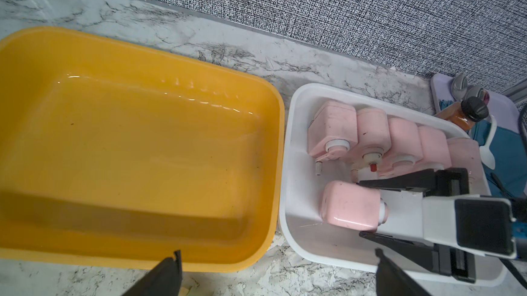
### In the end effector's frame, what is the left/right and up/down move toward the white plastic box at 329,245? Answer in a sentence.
The gripper should go 0.09 metres to the right and 0.17 metres down.

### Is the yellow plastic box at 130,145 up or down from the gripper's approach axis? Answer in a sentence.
Move down.

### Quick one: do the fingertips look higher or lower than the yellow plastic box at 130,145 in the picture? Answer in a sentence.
The fingertips are lower in the picture.

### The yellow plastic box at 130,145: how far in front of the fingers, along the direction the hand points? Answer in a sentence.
The yellow plastic box at 130,145 is 0.20 metres ahead.

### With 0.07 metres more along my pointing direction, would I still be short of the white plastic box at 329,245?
Yes

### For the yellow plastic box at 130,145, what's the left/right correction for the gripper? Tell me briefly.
About 0.20 metres to the left.

